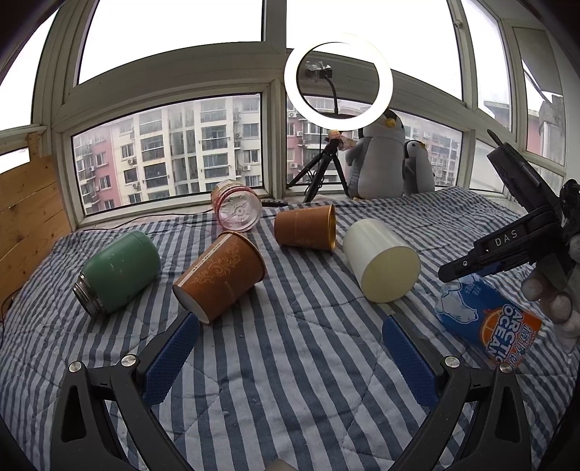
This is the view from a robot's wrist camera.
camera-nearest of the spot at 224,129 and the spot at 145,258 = the spot at 145,258
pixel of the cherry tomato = not in this picture
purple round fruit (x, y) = can't see any purple round fruit
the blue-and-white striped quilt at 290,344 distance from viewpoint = 19.1 centimetres
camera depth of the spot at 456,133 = 71.5 centimetres
